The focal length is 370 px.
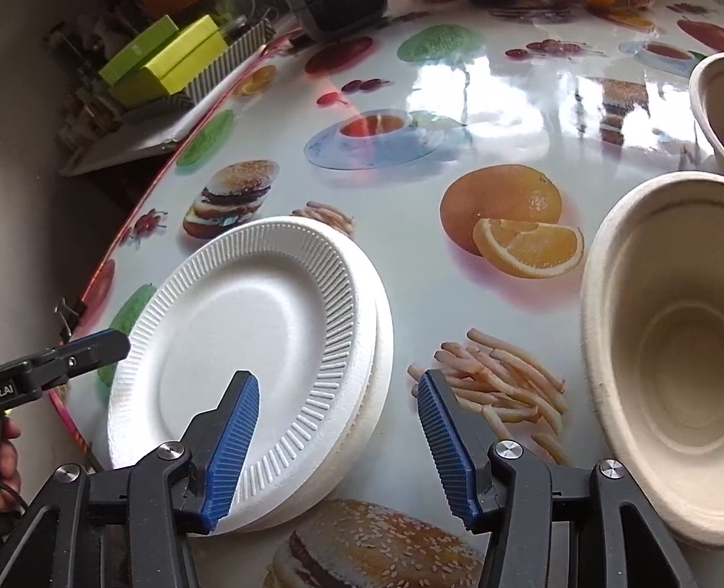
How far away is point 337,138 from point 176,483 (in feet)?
0.82

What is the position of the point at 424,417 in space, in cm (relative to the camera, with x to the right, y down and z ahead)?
(2.0, 3.9, 11.0)

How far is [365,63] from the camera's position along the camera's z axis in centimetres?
31.0

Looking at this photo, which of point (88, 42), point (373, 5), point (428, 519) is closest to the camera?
point (428, 519)

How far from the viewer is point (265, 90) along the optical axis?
0.36 m

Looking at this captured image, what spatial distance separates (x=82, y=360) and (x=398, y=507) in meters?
0.18

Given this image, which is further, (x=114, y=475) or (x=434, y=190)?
(x=434, y=190)

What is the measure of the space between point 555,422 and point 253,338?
15.1cm

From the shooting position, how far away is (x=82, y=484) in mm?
55

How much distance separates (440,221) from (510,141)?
0.07m

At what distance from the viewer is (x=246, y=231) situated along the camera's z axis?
21.2cm

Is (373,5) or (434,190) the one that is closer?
(434,190)

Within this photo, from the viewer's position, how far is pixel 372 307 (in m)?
0.15

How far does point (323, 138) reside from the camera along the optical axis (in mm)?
266

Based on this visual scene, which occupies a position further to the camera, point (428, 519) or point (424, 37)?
point (424, 37)

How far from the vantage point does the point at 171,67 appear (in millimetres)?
440

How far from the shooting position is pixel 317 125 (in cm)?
27.9

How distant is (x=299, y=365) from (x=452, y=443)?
3.93 inches

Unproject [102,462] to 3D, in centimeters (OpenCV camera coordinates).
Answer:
(-18.5, 12.5, 19.6)

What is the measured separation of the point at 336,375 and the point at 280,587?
0.10 metres

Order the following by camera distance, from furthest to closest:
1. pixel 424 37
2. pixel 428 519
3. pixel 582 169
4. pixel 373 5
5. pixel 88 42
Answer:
pixel 88 42, pixel 373 5, pixel 424 37, pixel 582 169, pixel 428 519

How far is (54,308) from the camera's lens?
2.757 feet

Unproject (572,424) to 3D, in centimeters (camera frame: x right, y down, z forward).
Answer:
(8.1, 5.0, 11.8)
